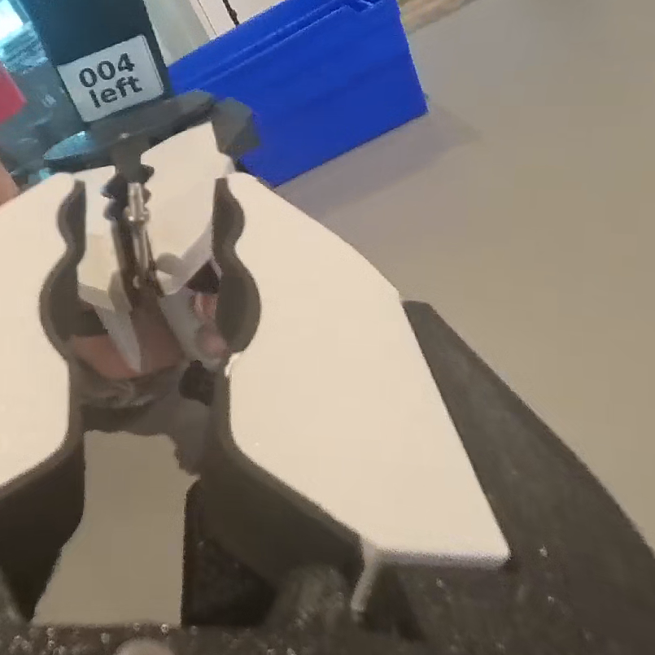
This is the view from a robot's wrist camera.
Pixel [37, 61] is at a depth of 3.203 meters.
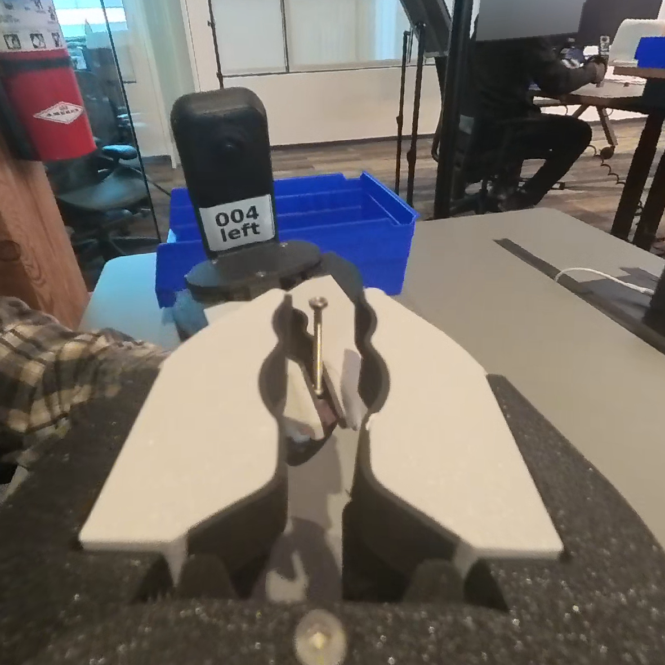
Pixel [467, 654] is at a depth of 0.049 meters.
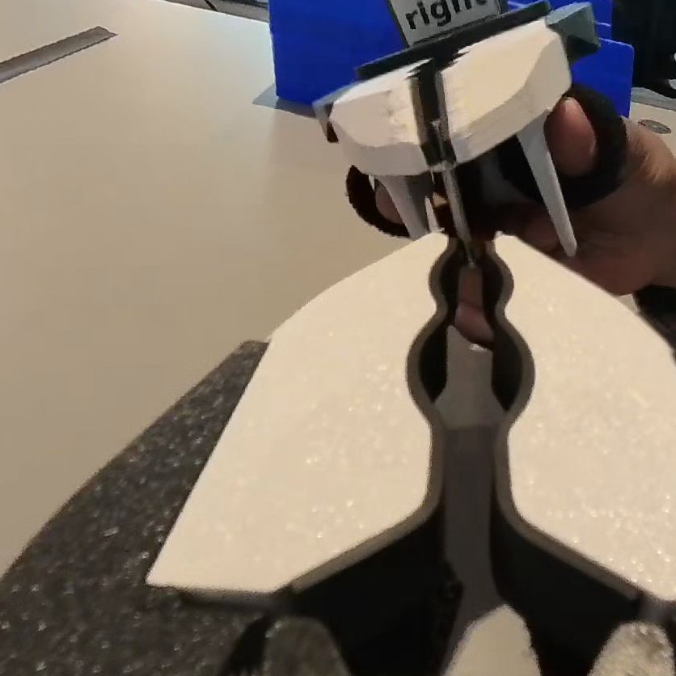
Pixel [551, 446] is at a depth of 0.076 meters.
